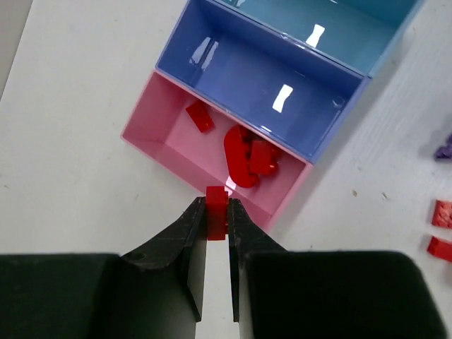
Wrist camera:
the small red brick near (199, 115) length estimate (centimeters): 3.5
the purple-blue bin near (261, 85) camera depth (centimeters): 29.1
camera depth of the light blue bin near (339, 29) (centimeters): 26.6
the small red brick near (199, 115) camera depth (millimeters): 300
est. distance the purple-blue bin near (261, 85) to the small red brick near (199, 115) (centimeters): 7.3
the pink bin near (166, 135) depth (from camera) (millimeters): 322
